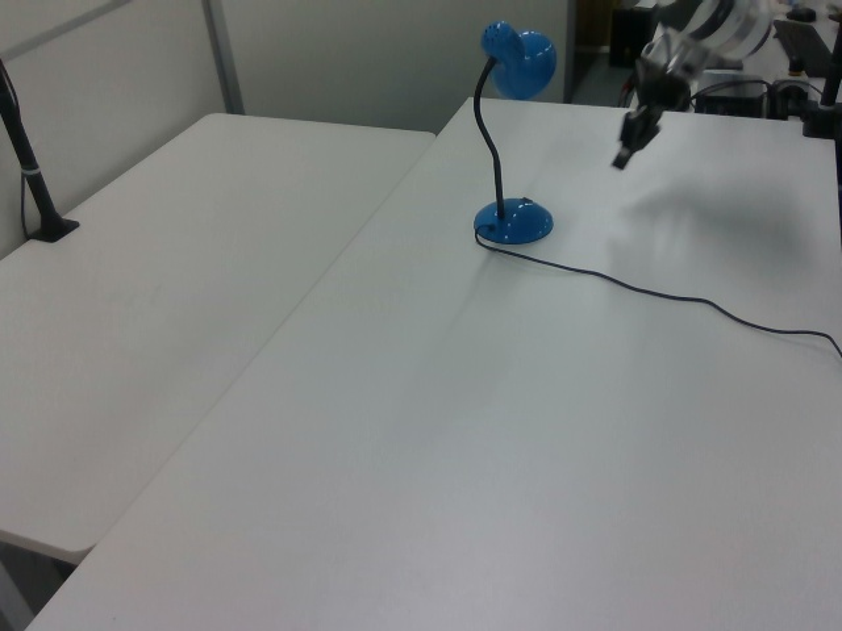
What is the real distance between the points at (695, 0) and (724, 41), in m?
0.093
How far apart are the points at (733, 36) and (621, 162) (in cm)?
27.3
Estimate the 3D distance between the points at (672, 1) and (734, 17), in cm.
9.4
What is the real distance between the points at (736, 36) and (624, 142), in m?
0.245
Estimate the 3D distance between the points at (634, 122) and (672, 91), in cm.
8.0
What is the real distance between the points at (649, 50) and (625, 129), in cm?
15.4
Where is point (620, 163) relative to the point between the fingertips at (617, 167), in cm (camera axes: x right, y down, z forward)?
0.0, -0.3, -1.8
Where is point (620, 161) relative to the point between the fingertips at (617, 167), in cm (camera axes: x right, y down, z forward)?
0.0, -0.8, -1.9
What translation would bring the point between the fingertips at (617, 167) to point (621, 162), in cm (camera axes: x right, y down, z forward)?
0.2, -0.5, -2.0
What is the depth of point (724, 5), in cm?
116.6
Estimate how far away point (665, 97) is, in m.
1.325
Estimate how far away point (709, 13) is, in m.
1.166
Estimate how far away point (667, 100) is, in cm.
132.7
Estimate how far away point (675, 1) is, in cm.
117.2
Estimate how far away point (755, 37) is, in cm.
119.9
